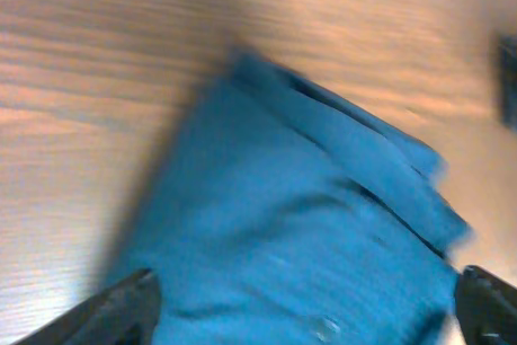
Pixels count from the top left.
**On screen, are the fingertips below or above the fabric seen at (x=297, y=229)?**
Below

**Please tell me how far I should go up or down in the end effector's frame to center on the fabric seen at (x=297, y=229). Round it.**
Down by 11 cm

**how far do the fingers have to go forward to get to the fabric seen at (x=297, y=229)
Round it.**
Roughly 16 cm

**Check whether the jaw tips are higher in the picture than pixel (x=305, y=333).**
Yes

